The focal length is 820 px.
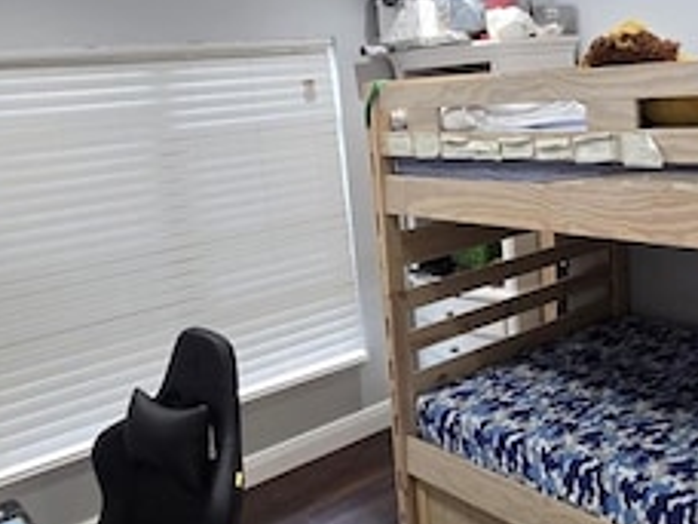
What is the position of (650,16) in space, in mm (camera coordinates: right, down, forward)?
(1146, -935, 3030)

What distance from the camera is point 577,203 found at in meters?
2.02

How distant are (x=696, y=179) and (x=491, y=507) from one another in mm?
1193

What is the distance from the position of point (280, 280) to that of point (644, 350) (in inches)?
55.2

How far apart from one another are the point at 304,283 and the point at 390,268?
0.73 metres

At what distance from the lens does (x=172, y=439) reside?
1550mm

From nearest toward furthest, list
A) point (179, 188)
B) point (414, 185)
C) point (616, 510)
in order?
1. point (616, 510)
2. point (414, 185)
3. point (179, 188)

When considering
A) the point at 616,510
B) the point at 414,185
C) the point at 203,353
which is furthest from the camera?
the point at 414,185

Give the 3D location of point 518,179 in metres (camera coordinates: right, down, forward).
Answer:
(0.46, -0.23, 2.19)

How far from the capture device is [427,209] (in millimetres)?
2518

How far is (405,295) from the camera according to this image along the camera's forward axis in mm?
2748

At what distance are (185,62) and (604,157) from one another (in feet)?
5.43

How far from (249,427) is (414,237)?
1.08 m

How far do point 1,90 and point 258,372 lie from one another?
4.70ft

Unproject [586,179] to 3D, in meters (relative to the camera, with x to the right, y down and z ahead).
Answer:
(0.58, -0.21, 1.99)

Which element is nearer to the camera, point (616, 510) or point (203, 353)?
point (203, 353)

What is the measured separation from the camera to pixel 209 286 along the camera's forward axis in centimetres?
314

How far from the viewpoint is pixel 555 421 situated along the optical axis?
95.1 inches

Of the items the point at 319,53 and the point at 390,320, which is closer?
the point at 390,320

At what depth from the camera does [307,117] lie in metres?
3.29

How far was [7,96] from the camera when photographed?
259 cm

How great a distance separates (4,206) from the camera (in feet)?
8.68
